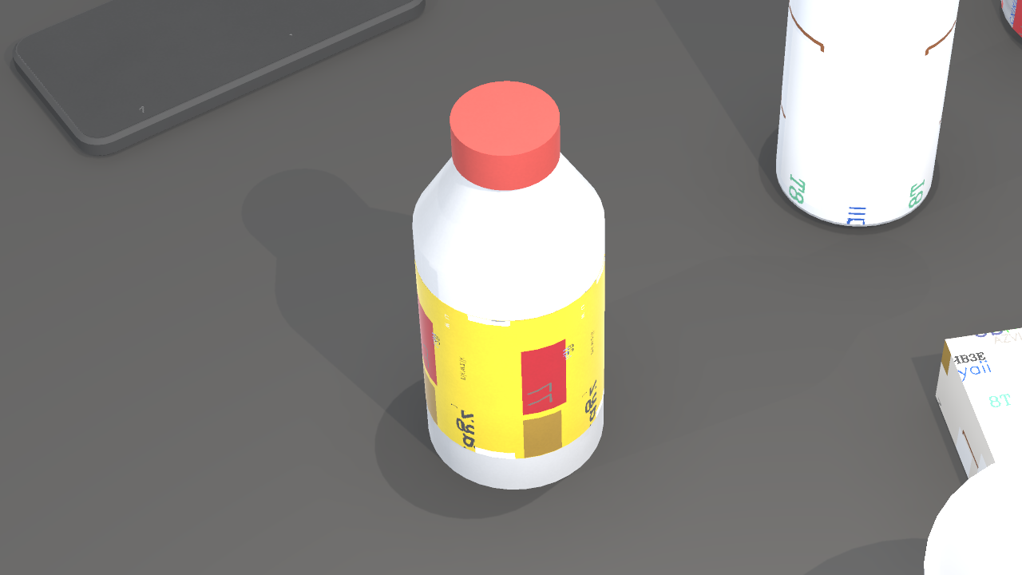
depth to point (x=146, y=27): 33.1 in
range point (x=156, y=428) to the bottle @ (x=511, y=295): 5.7 in
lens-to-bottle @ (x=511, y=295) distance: 25.1 in
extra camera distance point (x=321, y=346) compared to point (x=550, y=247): 4.2 in
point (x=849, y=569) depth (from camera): 26.6 in
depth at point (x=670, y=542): 27.0 in
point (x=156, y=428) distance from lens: 28.4 in
